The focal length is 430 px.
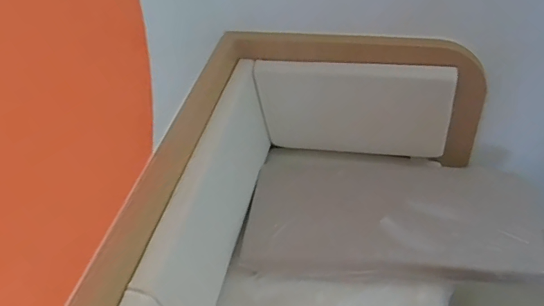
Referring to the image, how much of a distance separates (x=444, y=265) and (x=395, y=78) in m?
0.524

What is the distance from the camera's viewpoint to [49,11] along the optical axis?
826 mm

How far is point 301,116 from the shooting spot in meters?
1.344

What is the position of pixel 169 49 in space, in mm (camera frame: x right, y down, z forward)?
(-302, -312, 1350)

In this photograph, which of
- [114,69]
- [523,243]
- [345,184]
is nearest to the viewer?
[114,69]

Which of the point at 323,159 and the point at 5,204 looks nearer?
the point at 5,204

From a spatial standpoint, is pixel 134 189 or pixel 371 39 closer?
pixel 134 189

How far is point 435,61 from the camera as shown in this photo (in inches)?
43.57

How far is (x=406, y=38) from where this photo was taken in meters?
1.103

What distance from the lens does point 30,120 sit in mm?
832

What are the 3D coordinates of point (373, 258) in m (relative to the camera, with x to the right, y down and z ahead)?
(0.278, 0.288, 1.166)

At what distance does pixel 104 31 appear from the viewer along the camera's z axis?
2.834 feet

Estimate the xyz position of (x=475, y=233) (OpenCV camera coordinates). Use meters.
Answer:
(0.552, 0.218, 1.123)

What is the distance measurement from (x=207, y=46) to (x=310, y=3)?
0.344m

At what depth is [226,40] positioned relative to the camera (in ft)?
4.059

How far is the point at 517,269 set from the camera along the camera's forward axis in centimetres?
104.7

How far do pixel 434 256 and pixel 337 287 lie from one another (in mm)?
271

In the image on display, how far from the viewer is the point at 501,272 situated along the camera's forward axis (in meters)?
1.058

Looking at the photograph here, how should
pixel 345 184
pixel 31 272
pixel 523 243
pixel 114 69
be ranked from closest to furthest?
pixel 31 272
pixel 114 69
pixel 523 243
pixel 345 184

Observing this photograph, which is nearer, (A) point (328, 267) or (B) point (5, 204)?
(B) point (5, 204)

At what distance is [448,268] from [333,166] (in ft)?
1.448

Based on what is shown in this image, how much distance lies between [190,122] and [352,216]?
506 millimetres

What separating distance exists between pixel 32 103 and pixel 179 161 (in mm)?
323
